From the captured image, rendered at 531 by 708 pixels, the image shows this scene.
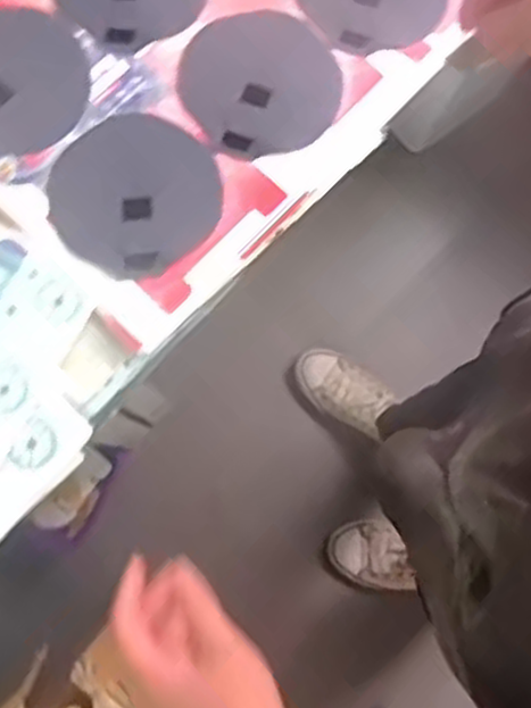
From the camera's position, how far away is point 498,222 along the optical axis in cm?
199.1

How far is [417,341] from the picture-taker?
85.28 inches

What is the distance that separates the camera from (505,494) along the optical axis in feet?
1.81

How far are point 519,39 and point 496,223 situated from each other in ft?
4.72

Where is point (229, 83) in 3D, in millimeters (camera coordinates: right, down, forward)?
(-35, -257, 785)

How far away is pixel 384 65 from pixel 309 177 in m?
0.14

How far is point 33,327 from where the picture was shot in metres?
0.74

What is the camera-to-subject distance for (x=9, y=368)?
739 mm

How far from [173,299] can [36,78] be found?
247 mm

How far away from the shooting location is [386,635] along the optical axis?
2.03 metres

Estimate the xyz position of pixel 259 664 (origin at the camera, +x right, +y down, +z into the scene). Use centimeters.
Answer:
(-0.3, 18.5, 56.4)

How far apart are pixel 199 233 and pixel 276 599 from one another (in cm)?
147.1

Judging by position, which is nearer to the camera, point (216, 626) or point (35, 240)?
point (216, 626)

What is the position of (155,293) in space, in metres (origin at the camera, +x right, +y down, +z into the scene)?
(-0.095, -0.055, 0.749)

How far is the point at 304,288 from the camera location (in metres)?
2.12

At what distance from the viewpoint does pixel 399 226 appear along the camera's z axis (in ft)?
6.75

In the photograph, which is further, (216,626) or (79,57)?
(79,57)

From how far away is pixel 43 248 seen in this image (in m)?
0.76

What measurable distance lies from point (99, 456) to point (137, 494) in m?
0.71

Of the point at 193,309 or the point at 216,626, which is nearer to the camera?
the point at 216,626

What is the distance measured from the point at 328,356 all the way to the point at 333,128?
2.530 ft
